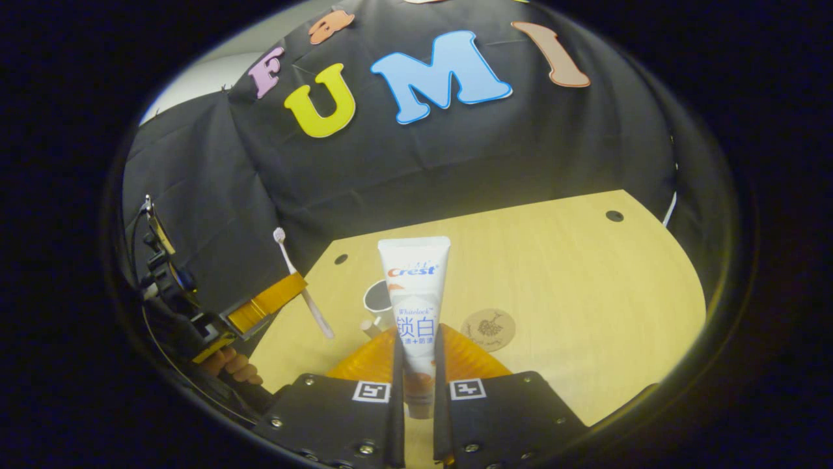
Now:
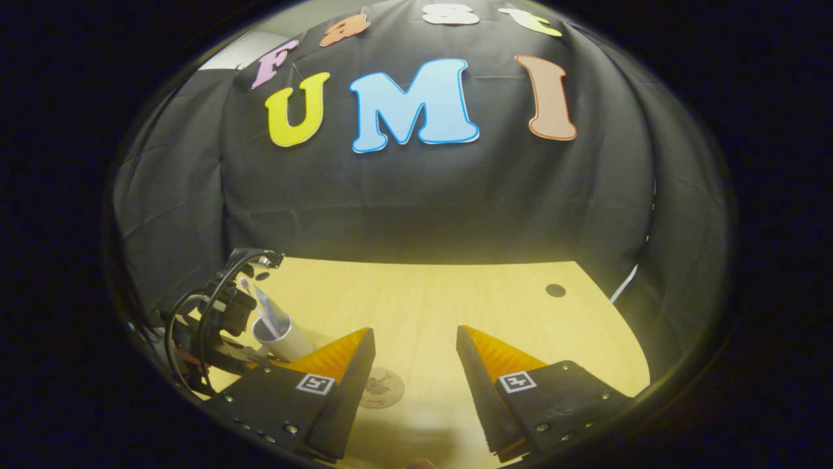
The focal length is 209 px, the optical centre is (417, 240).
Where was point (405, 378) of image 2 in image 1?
[513, 313]
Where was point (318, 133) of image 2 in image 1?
[356, 117]
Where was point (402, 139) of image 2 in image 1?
[444, 104]
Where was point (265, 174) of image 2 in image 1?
[312, 166]
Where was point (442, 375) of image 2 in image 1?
[544, 299]
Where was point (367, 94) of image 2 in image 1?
[392, 72]
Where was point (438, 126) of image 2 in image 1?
[473, 87]
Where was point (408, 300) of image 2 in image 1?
[493, 243]
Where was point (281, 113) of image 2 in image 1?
[308, 109]
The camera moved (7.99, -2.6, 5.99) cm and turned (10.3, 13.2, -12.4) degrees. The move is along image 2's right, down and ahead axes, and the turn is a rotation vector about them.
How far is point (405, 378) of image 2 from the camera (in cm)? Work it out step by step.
In image 1: (513, 313)
Lens distortion: too large to triangulate
Estimated depth ≈ 27.3 cm
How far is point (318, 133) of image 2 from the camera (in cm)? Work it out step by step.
In image 1: (356, 117)
Lens distortion: too large to triangulate
Estimated depth ≈ 57.6 cm
